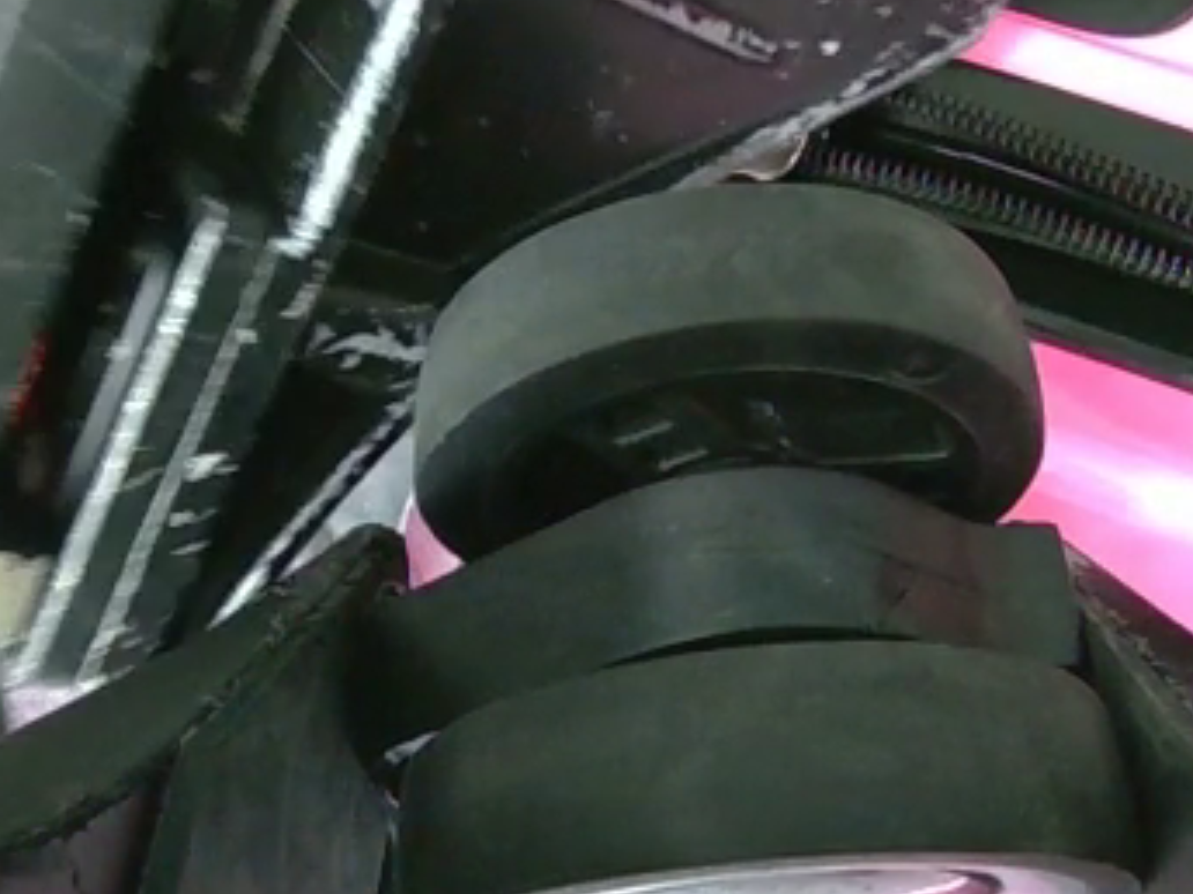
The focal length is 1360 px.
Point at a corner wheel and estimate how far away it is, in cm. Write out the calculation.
Position in the image: (719, 389)
Endpoints: (417, 381), (1029, 339)
Span in pixels = √((1029 − 417)² + (381 − 339)²) = 613 px
Real span ≈ 5.6 cm
Distance from the camera = focal length × real span ÷ span in pixels = 1360 × 5.6 ÷ 613 = 12.4 cm
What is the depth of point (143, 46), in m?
0.11
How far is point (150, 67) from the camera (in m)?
0.11
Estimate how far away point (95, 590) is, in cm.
13.0
